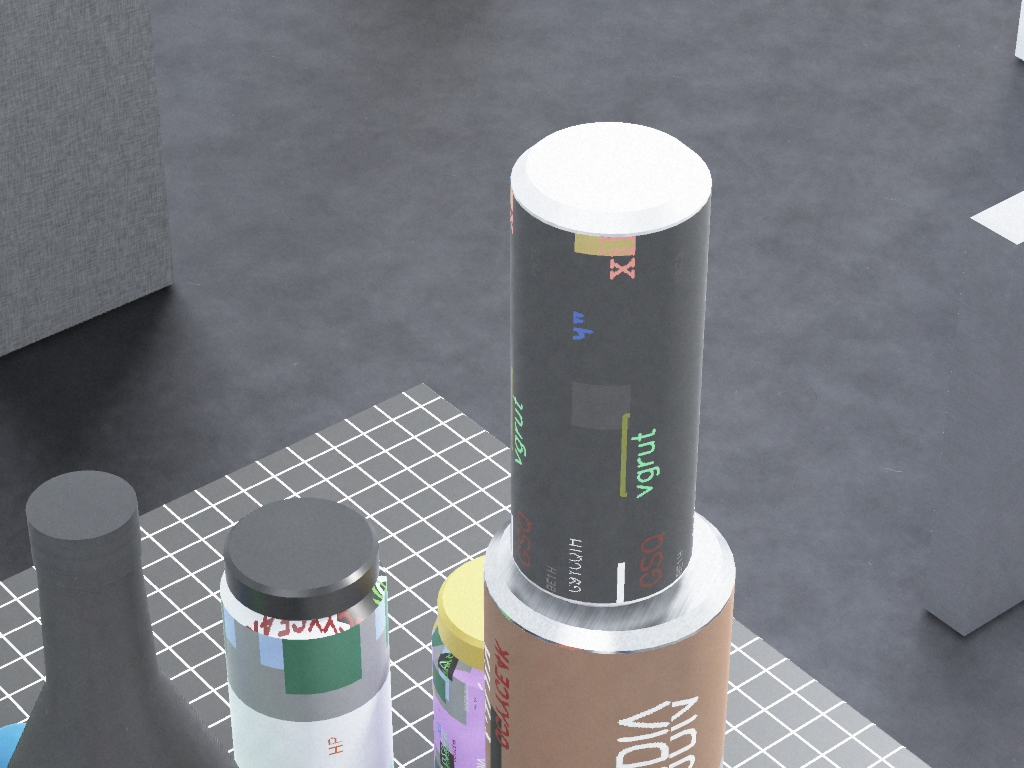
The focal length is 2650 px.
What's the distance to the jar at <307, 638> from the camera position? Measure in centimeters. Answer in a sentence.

I'd estimate 96.2 centimetres.

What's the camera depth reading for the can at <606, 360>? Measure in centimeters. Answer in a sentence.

The camera is 70.0 centimetres from the can at <606, 360>.

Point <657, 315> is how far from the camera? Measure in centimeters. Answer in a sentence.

That's 69.5 centimetres.

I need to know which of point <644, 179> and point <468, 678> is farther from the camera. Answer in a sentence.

The farther one is point <468, 678>.

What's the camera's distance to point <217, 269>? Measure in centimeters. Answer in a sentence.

That's 292.1 centimetres.

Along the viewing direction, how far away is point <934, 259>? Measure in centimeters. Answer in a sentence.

The depth is 293.7 centimetres.

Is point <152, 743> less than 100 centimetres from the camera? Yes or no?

Yes.

